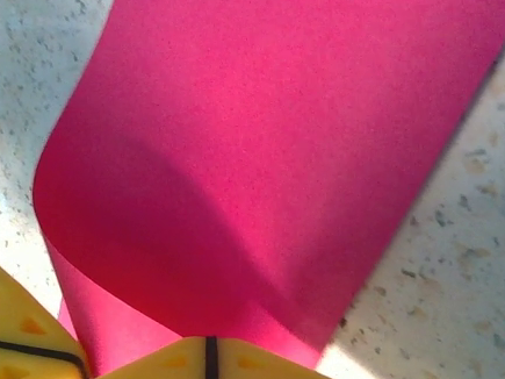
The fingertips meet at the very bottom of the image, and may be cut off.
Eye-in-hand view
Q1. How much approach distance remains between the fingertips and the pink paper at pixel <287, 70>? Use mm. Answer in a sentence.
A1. Along the gripper's pointing direction, the pink paper at pixel <287, 70> lies ahead of the fingertips by 27 mm.

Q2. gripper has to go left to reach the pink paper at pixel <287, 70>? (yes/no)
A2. No

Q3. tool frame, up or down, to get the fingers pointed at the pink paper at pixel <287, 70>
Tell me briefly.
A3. You'd move up.

